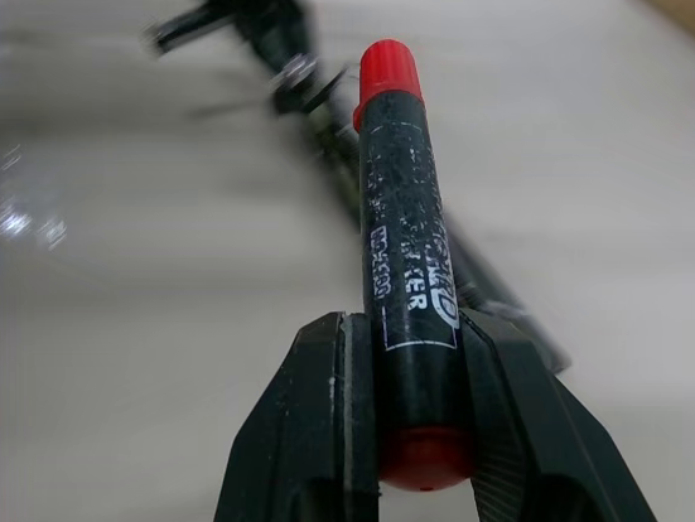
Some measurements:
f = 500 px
Q1. I'd like the distance from the camera to the surface at 278,8.
A1. I'd say 279 mm.

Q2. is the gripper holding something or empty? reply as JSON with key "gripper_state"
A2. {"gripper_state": "holding"}

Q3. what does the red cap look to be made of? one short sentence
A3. It looks like it's made of plastic.

Q4. What's the distance to the surface at 367,270 from the camera position?
A4. Roughly 97 mm from the viewpoint.

Q5. Distance between the surface at 435,182 and the spot located at 402,225 please
A5. Just about 20 mm.

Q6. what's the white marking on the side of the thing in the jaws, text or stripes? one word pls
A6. Text

Q7. What is the depth value of the spot located at 402,225?
A7. I'd say 97 mm.

